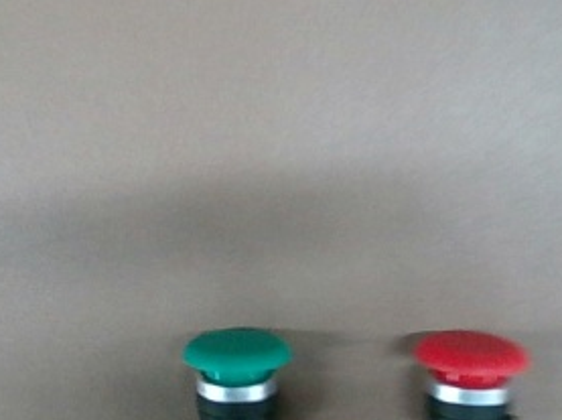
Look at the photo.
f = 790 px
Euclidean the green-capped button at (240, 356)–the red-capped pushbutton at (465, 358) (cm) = 7.5
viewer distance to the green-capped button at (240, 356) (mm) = 268
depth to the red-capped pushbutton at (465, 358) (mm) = 258
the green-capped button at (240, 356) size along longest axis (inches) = 1.4
